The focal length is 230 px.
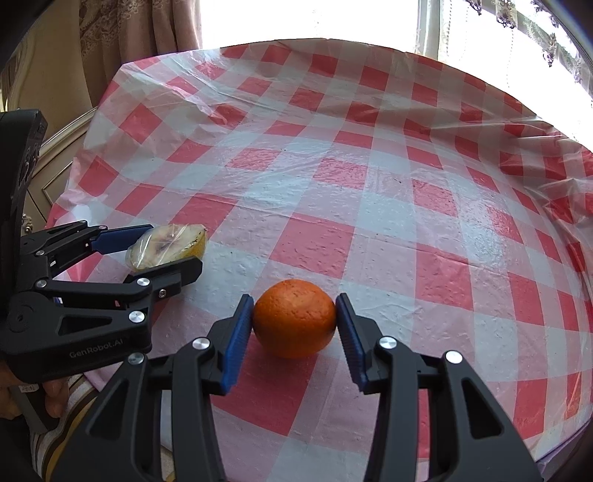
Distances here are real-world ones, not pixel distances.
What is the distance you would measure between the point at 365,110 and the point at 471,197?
0.259 m

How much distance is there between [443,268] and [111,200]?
392mm

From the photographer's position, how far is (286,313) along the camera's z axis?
102 millimetres

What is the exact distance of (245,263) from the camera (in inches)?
6.71

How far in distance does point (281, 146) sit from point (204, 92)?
0.714 ft

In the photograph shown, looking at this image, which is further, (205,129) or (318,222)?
(205,129)

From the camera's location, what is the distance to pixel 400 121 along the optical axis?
1.187 ft

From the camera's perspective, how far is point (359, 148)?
295 mm

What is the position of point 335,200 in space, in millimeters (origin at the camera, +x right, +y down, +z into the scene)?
(38, -42, 216)

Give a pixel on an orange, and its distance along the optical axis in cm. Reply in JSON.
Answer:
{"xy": [294, 319], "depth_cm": 10.1}

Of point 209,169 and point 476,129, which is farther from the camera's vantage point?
point 476,129

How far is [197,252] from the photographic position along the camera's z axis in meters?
0.149

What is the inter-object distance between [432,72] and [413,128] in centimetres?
16.5

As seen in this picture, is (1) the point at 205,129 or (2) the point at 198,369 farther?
(1) the point at 205,129

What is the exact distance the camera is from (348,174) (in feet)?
0.813

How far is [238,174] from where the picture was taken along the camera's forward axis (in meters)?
0.253

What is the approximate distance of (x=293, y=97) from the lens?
0.383 metres

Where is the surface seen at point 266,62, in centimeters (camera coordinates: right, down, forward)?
(-6.5, -40.5, 38.7)
